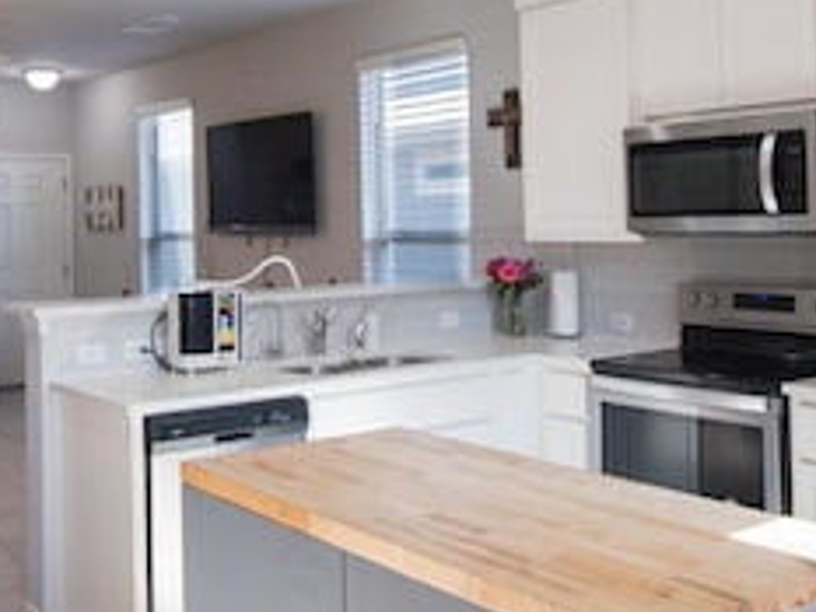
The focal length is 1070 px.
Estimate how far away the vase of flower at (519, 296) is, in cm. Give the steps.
Opposite edges: (515, 255), (515, 337)
Physical span ≈ 36.5 cm
Span in pixels = 337 − 255 = 82 px
Depth = focal length × physical span ÷ span in pixels = 1070 × 36.5 ÷ 82 = 476.3 cm
